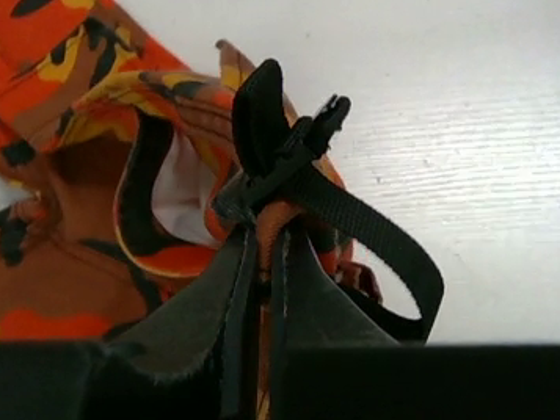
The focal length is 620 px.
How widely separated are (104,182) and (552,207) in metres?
0.28

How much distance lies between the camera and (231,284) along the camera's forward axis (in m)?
0.10

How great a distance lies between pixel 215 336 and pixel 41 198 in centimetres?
36.0

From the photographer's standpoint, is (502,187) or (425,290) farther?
(502,187)

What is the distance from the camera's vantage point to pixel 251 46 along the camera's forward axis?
42.5 centimetres

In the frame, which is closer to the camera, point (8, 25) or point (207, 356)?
point (207, 356)

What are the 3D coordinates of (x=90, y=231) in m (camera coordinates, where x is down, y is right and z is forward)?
(0.013, -0.120, 0.397)

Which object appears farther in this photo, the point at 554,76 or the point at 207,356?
the point at 554,76

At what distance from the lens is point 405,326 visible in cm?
14.8

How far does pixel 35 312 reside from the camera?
393 millimetres

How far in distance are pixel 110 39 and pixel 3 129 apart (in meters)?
0.09

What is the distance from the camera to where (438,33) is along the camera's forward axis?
0.41m

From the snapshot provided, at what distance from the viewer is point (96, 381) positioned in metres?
0.04

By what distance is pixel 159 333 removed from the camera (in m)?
0.08

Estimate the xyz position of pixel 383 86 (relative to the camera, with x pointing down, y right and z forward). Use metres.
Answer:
(-0.081, 0.068, 0.403)

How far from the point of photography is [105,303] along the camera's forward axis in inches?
15.36

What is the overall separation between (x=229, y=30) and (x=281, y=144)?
12.46 inches
